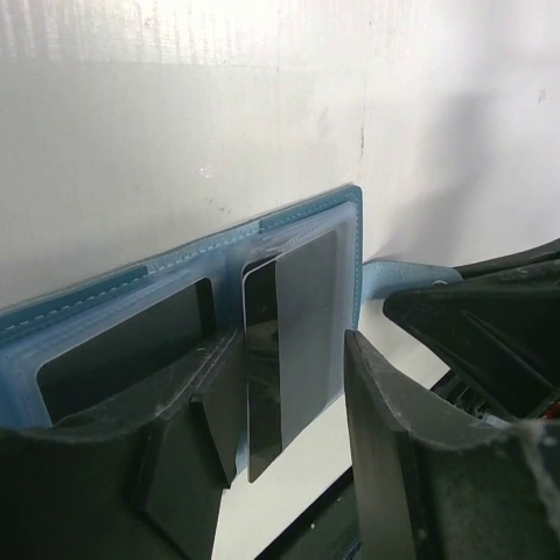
The blue card holder at pixel (106, 298) sideways from the fingers: how far? Roughly is fine.
=> Left: 2in
